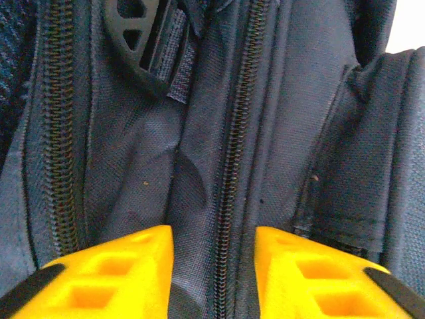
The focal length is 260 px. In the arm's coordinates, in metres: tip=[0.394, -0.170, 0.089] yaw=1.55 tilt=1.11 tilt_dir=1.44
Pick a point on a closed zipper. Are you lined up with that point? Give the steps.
Closed zipper: at (229, 199)
Going straight down, the gripper lands at: (214, 239)
Gap right in the image ≈ 0.005 m
Gap up in the image ≈ 0.018 m
Image right, in the arm's axes = (cos(yaw), sin(yaw)) = (cos(1.55), sin(1.55)) = (0.021, 1.000)
Image up, in the arm's axes = (-sin(yaw), cos(yaw)) = (-1.000, 0.021)
Move = gap right × image right + gap up × image up = 0.005 × (0.021, 1.000) + 0.018 × (-1.000, 0.021) = (-0.018, 0.005) m
New position = tip + move = (0.394, -0.170) + (-0.018, 0.005) = (0.376, -0.165) m
Distance to move = √((-0.018)² + 0.005²) = 0.019 m
Lined up (within 0.02 m)? 0.019 < 0.02, so yes
